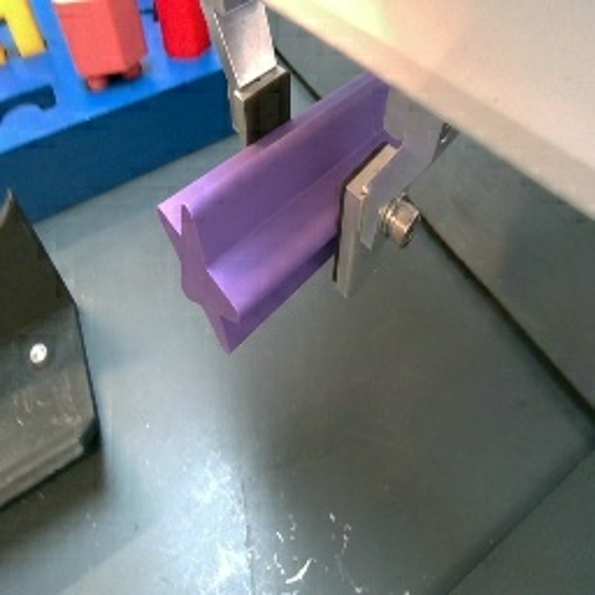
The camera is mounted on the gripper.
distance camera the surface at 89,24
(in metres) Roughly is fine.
0.26

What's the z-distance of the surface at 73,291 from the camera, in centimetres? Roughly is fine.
26

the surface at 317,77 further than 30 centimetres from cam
Yep

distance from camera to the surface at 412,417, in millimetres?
211

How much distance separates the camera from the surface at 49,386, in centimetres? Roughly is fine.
21

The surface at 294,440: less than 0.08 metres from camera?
Nope

